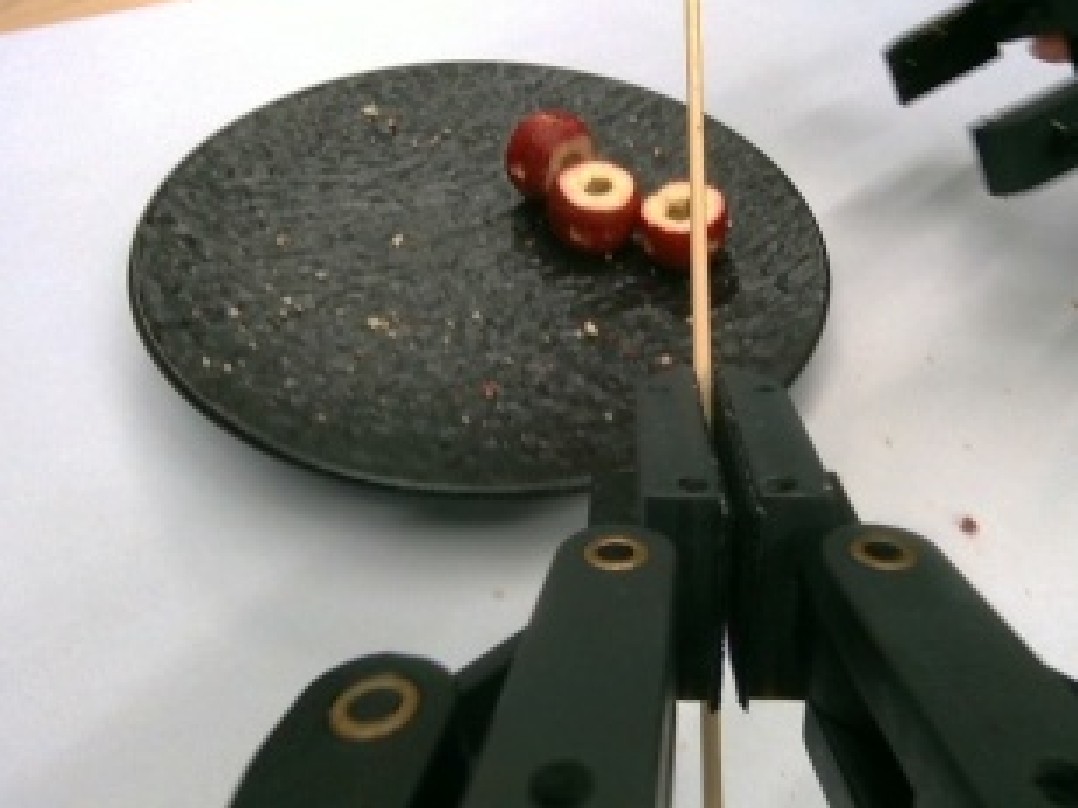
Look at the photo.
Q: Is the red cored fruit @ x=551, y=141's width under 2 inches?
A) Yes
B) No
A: A) Yes
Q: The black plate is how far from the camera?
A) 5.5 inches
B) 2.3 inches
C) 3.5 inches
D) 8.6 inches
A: D) 8.6 inches
